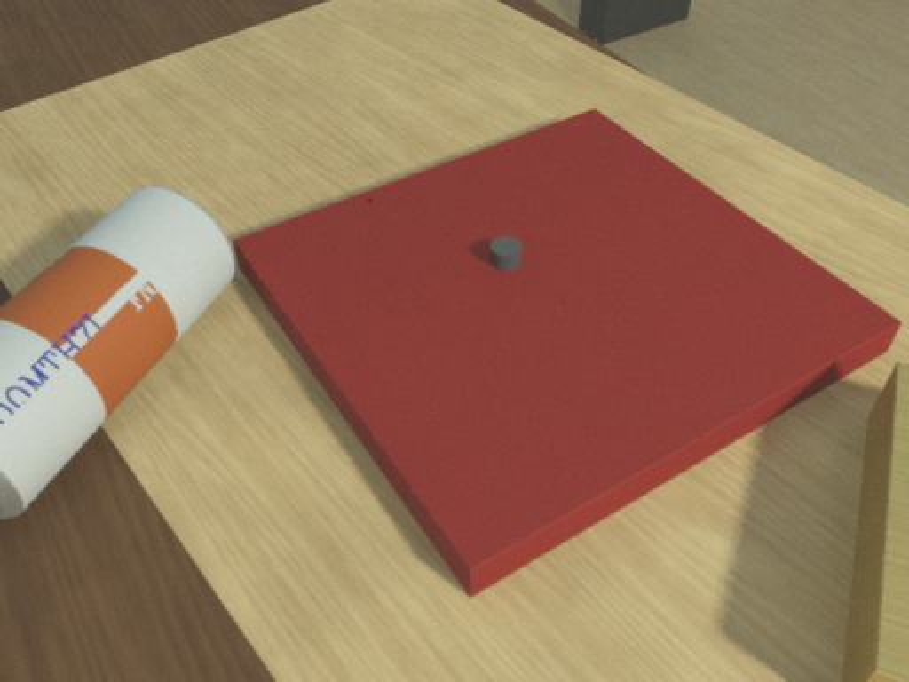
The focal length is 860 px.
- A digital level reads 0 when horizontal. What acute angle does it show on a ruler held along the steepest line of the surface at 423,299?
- 0 degrees.
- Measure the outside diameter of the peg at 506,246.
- 0.5 inches.
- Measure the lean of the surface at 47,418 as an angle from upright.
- 23 degrees.
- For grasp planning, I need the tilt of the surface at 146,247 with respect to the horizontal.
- 29 degrees.
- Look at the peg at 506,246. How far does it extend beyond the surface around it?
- 0.3 inches.
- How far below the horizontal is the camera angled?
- 45 degrees.
